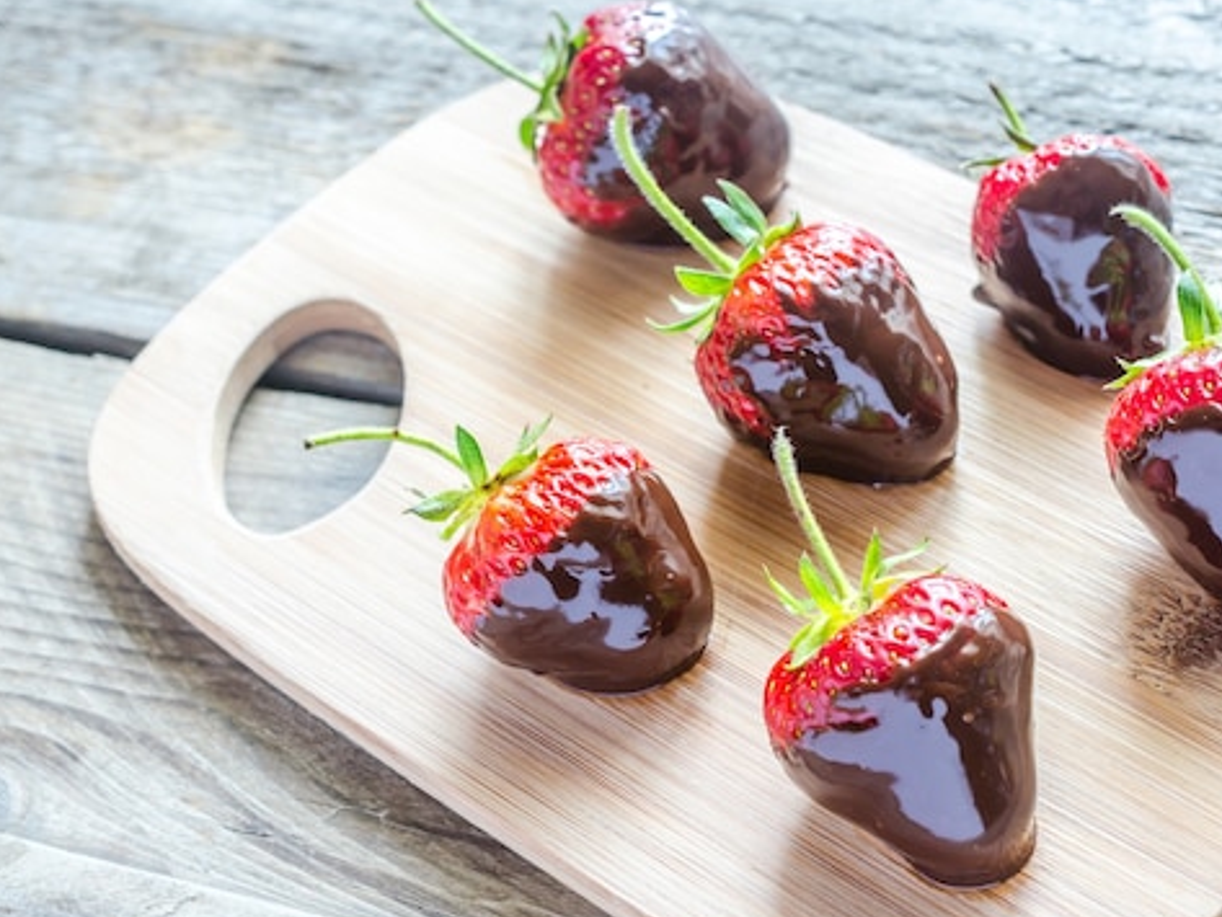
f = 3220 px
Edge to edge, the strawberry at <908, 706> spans 0.037 m.
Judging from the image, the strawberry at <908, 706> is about 0.067 m long.
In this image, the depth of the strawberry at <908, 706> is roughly 0.434 m.
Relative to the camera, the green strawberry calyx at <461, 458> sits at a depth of 0.456 m.
